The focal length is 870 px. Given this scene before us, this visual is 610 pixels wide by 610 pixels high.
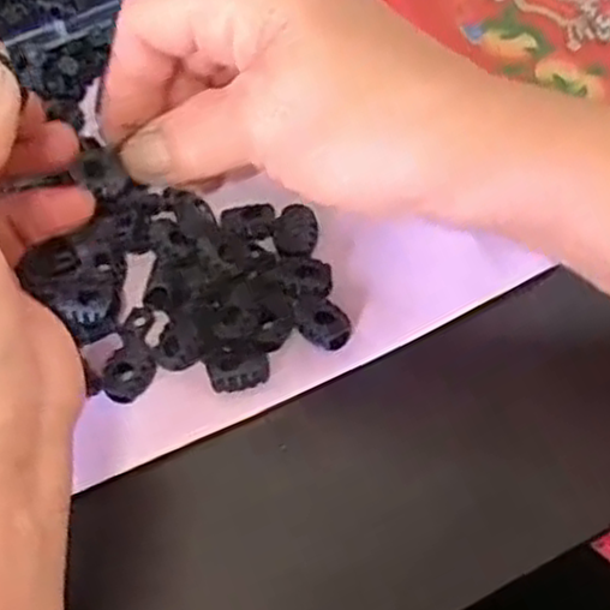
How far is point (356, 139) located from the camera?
0.235 metres

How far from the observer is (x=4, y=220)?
291mm

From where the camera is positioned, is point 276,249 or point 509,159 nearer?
point 509,159

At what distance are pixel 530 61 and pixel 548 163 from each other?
6.37 inches

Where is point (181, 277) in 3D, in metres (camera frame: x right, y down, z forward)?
(-0.047, -0.010, 0.334)

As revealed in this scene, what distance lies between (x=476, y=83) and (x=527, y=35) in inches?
6.63

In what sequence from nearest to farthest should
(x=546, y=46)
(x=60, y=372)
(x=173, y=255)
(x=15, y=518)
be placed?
1. (x=15, y=518)
2. (x=60, y=372)
3. (x=173, y=255)
4. (x=546, y=46)

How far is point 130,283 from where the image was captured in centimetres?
34.0

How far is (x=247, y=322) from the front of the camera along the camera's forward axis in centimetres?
31.1

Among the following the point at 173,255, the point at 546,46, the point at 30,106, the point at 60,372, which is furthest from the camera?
the point at 546,46

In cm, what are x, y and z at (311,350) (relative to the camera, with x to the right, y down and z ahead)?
(0.2, 1.7, 31.8)

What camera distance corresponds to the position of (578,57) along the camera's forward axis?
37.6 centimetres

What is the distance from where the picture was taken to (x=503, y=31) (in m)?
0.388

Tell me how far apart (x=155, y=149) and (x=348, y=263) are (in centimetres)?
9.1

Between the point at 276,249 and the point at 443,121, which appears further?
the point at 276,249

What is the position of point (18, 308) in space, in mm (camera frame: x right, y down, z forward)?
(-75, 1, 230)

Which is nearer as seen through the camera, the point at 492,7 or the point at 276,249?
the point at 276,249

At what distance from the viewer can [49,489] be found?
232 millimetres

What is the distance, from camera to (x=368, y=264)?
0.328 metres

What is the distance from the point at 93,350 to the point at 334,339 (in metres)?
0.089

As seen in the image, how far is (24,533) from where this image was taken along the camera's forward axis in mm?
221

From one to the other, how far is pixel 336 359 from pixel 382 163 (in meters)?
0.099

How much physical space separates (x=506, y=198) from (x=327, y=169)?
50mm
